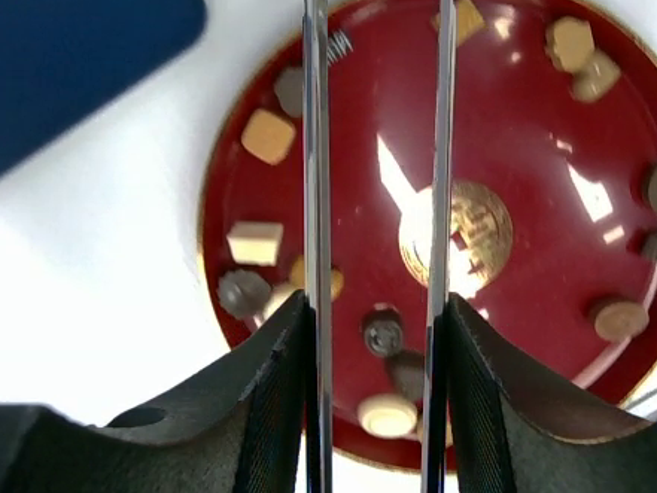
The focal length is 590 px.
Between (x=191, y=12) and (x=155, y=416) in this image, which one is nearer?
(x=155, y=416)

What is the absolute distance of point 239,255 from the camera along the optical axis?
33.5cm

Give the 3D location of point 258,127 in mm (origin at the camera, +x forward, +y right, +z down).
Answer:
(331, -38, -67)

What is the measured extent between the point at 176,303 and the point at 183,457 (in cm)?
32.8

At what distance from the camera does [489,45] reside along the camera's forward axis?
0.33 m

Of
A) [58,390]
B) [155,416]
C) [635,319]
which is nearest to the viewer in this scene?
[155,416]

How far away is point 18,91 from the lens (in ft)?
1.12

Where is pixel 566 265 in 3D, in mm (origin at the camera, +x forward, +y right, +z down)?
(359, 151, 12)

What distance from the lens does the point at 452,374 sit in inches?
4.77

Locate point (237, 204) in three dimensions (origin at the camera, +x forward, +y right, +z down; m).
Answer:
(0.352, -0.053, -0.025)

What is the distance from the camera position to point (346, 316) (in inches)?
14.51

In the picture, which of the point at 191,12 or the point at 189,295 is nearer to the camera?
the point at 191,12

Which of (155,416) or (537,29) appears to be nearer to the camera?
(155,416)

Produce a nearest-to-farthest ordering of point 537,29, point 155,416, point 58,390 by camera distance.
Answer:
point 155,416 < point 537,29 < point 58,390

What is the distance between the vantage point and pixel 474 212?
1.151 ft

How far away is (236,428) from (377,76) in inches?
11.39

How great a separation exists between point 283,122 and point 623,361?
264 mm

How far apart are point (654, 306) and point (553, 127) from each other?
13.6 cm

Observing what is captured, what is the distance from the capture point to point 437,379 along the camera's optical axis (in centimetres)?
13.3

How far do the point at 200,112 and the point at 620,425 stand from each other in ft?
1.03

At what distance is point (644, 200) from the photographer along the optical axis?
0.34 meters

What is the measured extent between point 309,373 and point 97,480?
0.09 m

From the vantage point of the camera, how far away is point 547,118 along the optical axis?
0.34 m
